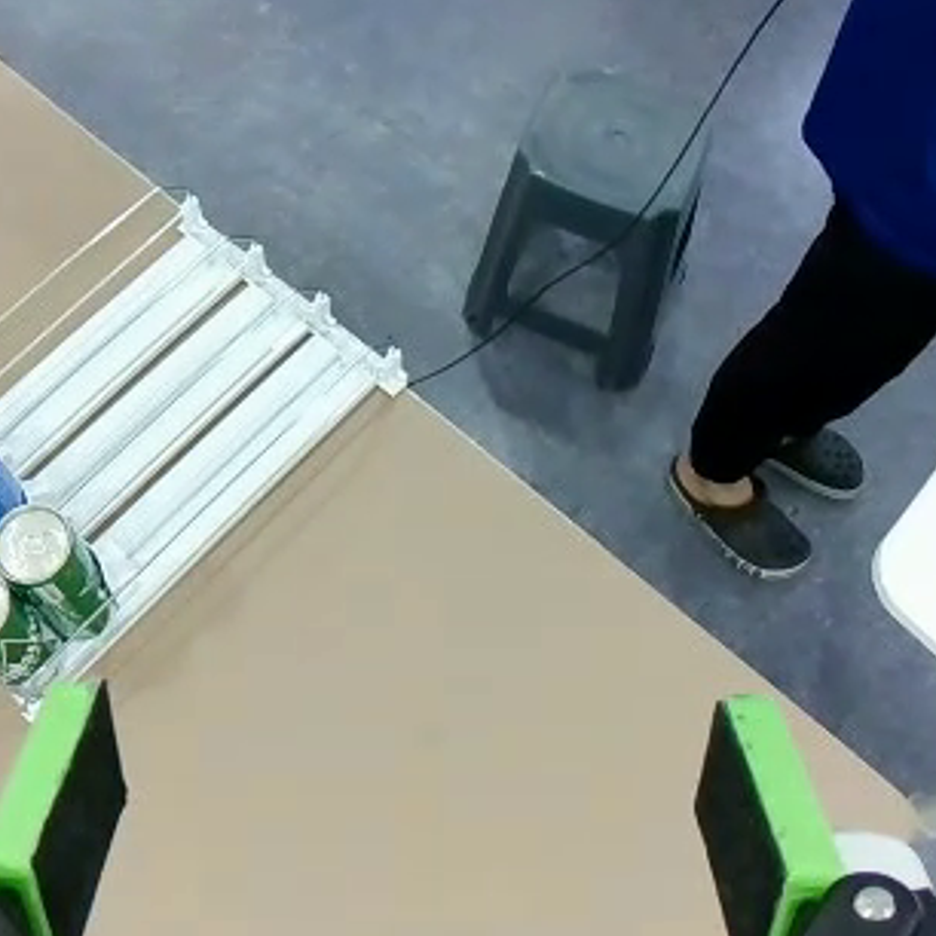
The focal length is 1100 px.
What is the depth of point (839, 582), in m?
1.705
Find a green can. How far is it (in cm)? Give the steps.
Pixel: (50, 567)
Opposite edges: (27, 598), (86, 544)
Apparent size = sqrt((86 - 27)^2 + (598 - 544)^2) = 80 px
True size: about 5.0 cm
Depth = focal length * true size / apparent size = 1100 * 5.0 / 80 = 68.8 cm
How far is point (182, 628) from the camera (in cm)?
76.4
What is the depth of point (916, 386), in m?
1.866
